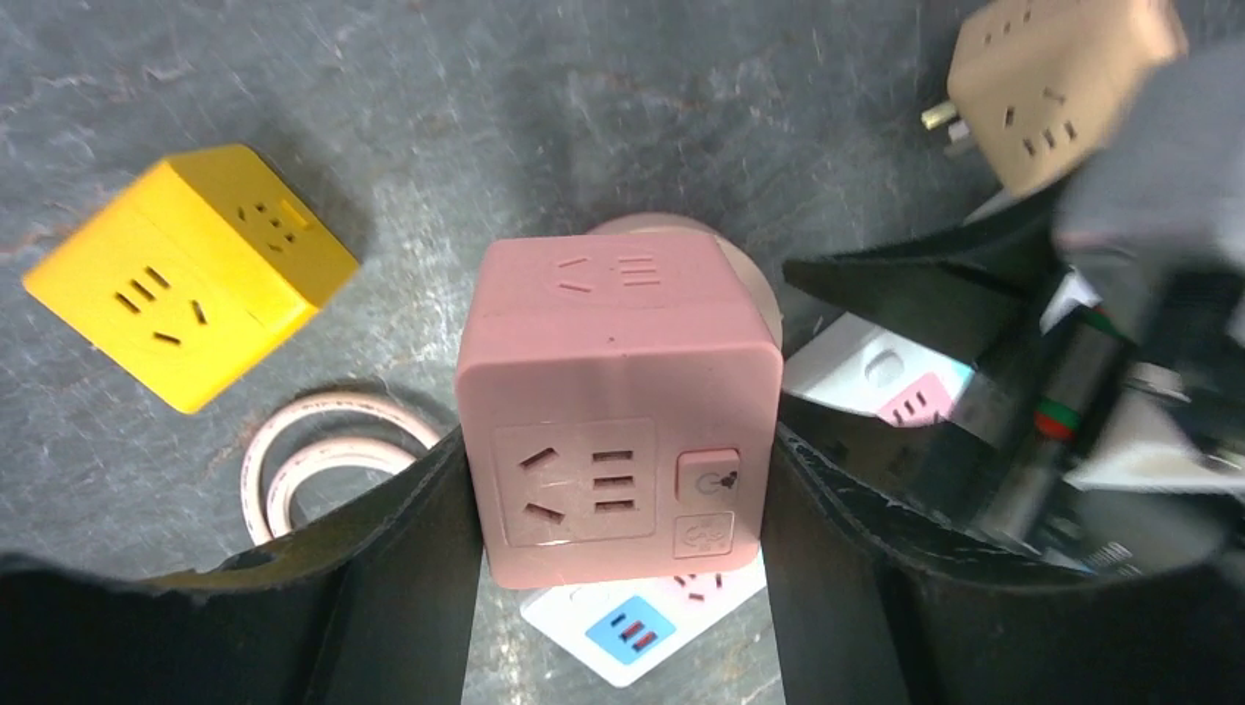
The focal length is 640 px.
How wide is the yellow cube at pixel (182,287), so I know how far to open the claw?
3.1 in
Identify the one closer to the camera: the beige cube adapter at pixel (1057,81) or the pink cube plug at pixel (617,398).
The pink cube plug
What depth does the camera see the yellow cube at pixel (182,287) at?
7.4 in
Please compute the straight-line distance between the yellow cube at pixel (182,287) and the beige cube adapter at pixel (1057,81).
11.1 in
